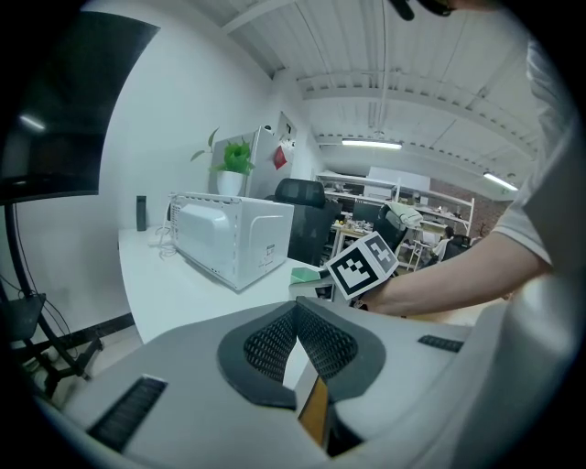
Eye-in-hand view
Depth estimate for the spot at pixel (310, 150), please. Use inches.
About 114.4in
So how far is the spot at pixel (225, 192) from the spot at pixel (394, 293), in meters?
About 0.537m
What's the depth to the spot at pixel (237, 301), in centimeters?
About 31.8cm
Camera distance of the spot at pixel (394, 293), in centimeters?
About 15.6cm
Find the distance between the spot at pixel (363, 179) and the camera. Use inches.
About 112.1in
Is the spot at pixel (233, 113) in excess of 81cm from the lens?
Yes
